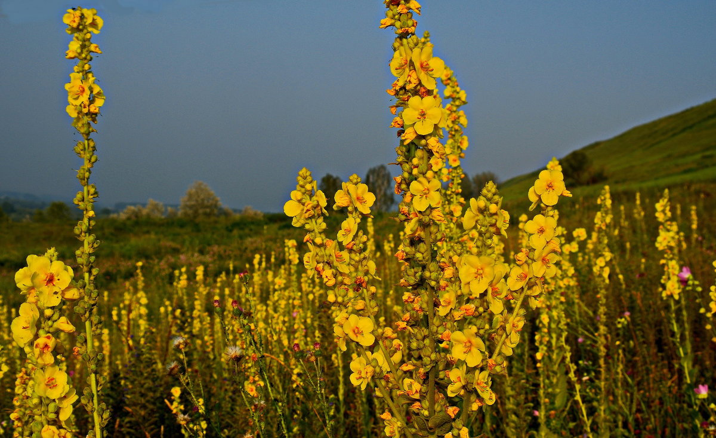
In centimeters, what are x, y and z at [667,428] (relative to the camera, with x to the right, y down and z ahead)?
(266, 179, 375)

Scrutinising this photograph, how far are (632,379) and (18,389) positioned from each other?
5.58 meters

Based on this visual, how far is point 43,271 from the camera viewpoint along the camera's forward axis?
141cm

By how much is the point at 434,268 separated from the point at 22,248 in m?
23.5

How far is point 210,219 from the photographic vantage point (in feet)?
78.3

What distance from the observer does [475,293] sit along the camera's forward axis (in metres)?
1.28

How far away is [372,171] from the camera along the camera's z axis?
1237 inches

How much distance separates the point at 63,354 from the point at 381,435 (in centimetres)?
253

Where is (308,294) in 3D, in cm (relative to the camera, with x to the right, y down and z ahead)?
(-63, 96, 558)

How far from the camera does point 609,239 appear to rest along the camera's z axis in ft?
34.7

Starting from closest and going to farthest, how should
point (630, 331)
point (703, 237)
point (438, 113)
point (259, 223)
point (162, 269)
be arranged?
point (438, 113) → point (630, 331) → point (703, 237) → point (162, 269) → point (259, 223)

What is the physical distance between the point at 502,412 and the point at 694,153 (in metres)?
46.4

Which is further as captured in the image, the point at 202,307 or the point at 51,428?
the point at 202,307

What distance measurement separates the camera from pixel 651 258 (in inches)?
368

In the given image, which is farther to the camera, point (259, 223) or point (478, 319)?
point (259, 223)

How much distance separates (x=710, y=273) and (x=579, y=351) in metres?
3.65

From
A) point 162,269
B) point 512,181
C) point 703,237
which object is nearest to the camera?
point 703,237

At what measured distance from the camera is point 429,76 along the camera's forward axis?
1345 millimetres

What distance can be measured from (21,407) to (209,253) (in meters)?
14.7

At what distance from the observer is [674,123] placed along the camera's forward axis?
5834 cm

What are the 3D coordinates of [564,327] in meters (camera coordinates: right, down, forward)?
(1.88, 0.99, 3.98)

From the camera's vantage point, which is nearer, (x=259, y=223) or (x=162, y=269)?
(x=162, y=269)

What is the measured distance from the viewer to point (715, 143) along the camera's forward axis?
40.6 meters
